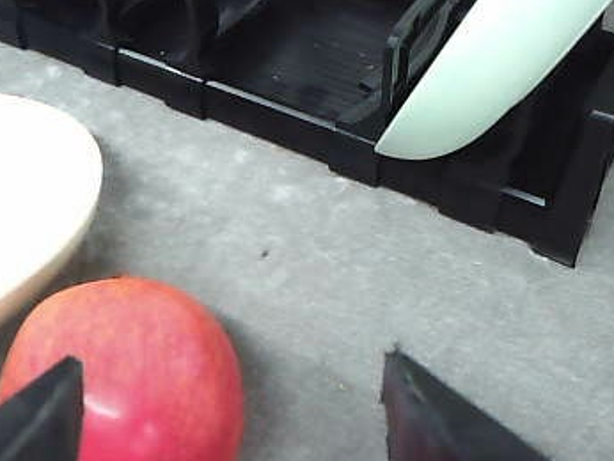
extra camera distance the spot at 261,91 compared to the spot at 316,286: 0.060 meters
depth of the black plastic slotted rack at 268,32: 0.407 meters
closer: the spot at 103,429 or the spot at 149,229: The spot at 103,429
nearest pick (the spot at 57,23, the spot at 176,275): The spot at 176,275
